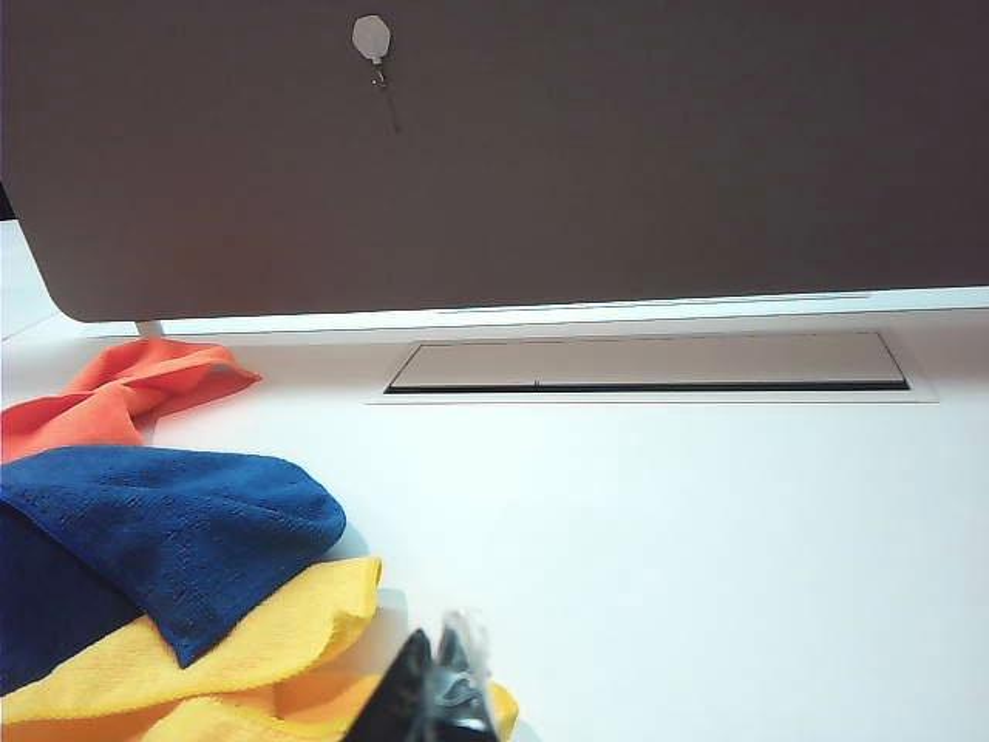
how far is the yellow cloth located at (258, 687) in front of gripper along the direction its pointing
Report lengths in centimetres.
9.9 centimetres

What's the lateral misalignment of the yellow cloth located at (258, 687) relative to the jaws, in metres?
left by 0.084 metres

